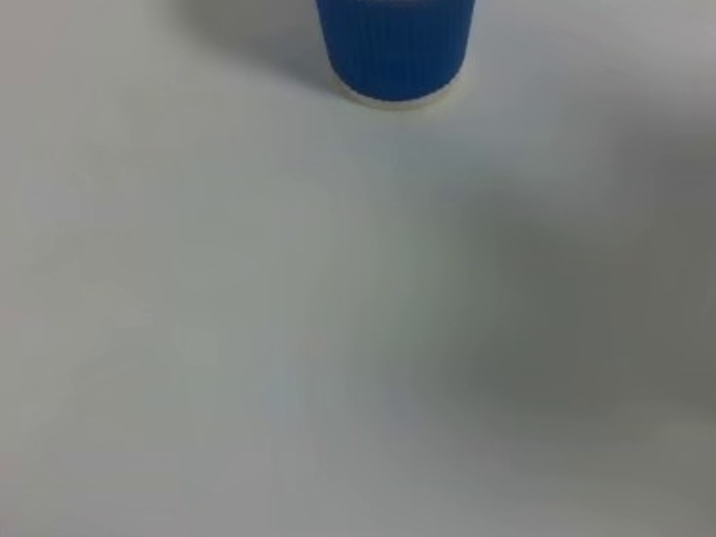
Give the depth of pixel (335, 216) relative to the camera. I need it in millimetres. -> 418 millimetres
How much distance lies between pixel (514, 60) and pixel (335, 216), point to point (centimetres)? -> 11.1 centimetres
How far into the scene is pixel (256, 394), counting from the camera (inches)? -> 14.6 inches
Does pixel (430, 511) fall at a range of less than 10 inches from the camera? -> No
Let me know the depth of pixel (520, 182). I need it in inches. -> 16.8 inches
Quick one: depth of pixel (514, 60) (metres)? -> 0.471 metres
